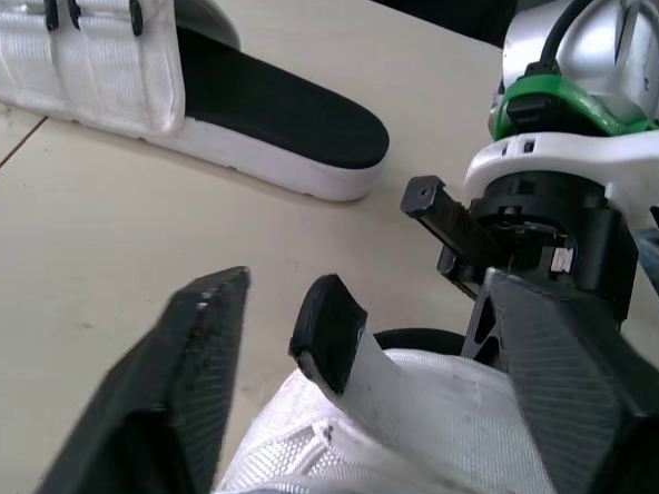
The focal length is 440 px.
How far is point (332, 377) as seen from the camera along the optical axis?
3.68 inches

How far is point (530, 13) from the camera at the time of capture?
187 millimetres

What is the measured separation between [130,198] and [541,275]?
0.598 feet

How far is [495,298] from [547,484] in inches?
1.67

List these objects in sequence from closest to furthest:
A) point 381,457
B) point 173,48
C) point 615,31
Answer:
point 381,457 < point 615,31 < point 173,48

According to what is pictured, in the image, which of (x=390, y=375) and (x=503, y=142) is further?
(x=503, y=142)

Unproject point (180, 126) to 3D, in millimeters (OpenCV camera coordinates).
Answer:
(-76, -62, 225)

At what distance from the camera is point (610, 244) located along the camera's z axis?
13.8 cm

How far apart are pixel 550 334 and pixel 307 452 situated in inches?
2.33

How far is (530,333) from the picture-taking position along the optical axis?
3.35 inches

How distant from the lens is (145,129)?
0.747ft

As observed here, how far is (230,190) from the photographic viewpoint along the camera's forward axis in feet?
0.772

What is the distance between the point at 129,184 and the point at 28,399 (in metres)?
0.110

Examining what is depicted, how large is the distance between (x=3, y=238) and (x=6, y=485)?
9.7 centimetres

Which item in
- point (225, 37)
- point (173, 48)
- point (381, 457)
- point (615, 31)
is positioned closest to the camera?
point (381, 457)

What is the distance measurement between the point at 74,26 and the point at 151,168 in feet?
0.234

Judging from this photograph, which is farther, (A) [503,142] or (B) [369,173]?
(B) [369,173]

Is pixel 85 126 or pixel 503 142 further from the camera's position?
pixel 85 126

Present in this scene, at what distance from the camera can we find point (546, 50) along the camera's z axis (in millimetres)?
164

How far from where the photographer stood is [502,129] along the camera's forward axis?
17.3cm

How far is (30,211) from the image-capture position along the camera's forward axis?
0.190 m

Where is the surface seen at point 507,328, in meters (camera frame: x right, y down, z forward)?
(0.040, 0.018, 0.098)

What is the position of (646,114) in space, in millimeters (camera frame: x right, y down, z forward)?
(114, -48, 156)
